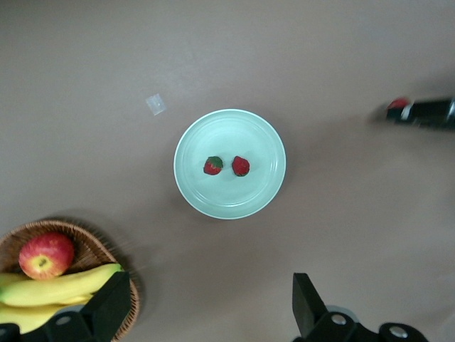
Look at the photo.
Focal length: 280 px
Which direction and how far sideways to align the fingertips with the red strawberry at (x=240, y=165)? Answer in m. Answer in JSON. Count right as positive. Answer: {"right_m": 0.028}
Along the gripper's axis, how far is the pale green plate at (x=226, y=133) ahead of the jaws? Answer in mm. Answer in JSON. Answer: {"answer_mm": 334}
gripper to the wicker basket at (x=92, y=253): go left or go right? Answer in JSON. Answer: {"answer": "left"}
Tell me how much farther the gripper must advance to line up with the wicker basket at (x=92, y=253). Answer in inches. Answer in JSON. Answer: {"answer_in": 12.7}
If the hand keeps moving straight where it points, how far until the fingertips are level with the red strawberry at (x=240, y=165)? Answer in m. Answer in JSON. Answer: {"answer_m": 0.310}
